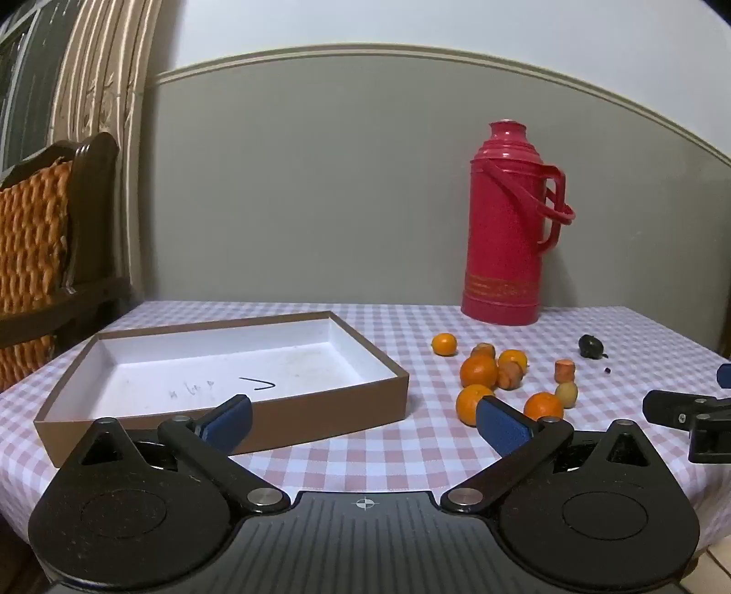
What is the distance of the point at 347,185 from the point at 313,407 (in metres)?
0.515

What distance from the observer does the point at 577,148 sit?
61.1 cm

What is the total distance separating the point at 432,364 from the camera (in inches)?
16.47

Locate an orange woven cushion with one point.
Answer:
[31,237]

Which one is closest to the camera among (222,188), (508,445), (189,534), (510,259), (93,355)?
(189,534)

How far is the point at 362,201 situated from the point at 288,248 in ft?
0.589

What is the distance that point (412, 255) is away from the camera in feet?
2.261

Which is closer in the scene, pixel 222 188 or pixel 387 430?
pixel 387 430

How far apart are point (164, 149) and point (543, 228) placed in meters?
0.814

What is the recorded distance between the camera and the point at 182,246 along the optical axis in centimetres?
68.4

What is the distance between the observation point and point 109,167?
0.547 m

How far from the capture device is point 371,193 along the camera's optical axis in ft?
2.150

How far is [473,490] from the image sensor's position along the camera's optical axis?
0.201 ft

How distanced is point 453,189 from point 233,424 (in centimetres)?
65.5

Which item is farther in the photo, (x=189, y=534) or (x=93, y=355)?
(x=93, y=355)

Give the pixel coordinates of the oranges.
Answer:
[478, 370]

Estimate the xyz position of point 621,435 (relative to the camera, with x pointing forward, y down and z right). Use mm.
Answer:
(71, 33, 71)

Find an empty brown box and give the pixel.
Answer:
(292, 416)

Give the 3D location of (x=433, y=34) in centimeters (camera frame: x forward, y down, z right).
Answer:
(56.1, -62.6, 15.2)

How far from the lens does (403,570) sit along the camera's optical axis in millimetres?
42
